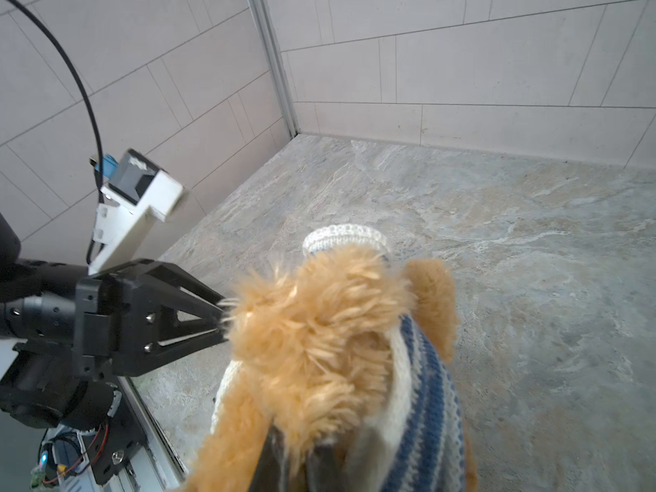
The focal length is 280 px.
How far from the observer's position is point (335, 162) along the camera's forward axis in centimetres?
70.9

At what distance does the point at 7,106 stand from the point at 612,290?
3.027 feet

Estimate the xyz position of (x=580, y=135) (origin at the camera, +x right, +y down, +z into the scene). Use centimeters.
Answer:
(41.0, -16.8, 53.6)

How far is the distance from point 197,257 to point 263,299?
0.564 m

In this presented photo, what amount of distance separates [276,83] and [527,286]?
76.1 centimetres

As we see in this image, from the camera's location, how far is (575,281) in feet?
1.285

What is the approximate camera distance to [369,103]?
71.5cm

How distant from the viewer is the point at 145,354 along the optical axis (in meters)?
0.176

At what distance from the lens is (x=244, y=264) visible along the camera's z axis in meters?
0.532

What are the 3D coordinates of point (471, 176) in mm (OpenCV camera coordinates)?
(260, -118, 565)

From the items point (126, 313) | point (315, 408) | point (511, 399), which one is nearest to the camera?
point (315, 408)

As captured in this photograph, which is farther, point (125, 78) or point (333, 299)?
point (125, 78)

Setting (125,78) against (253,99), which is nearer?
(125,78)

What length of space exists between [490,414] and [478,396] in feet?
0.060

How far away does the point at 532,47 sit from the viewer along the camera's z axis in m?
0.505

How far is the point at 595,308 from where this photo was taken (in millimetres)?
365

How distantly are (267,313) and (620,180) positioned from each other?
0.621 meters

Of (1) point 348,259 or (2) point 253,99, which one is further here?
(2) point 253,99

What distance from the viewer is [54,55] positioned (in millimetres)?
453

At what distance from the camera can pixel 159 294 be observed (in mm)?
177

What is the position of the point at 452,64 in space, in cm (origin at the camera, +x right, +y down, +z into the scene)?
(22.3, -31.2, 57.6)

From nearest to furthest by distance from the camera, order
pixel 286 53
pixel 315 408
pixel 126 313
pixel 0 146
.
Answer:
pixel 315 408, pixel 126 313, pixel 0 146, pixel 286 53

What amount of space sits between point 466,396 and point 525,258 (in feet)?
0.694
